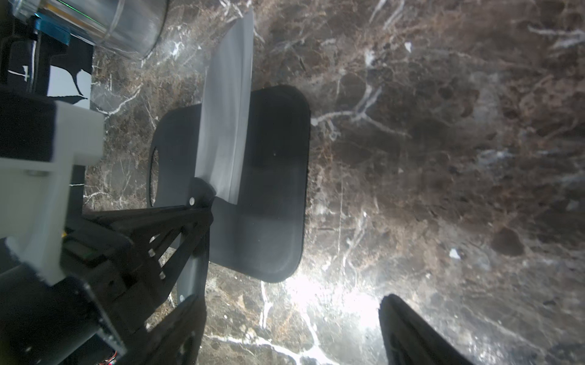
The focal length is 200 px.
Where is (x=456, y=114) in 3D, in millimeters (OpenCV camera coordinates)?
(119, -47, 145)

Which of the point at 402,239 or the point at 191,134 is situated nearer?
the point at 402,239

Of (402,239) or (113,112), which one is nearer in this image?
(402,239)

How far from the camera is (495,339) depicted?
0.135 m

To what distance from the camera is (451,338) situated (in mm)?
146

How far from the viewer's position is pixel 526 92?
0.419 ft

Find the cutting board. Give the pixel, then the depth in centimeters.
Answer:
(272, 189), 21.8 centimeters

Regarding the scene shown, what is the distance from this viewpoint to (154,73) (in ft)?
1.132

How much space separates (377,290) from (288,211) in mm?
101

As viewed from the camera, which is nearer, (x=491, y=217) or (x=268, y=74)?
(x=491, y=217)

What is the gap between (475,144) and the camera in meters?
0.140

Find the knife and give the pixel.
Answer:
(225,126)

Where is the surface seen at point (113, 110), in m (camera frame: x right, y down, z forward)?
(-0.368, -0.146, 0.427)

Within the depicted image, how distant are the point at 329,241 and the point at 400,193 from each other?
0.072 meters

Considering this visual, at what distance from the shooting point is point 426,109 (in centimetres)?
15.4

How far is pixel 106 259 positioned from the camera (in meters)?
0.116

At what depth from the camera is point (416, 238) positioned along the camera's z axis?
0.515 feet

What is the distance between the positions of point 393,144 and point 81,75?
2.444 feet

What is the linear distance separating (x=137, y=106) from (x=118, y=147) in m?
0.098
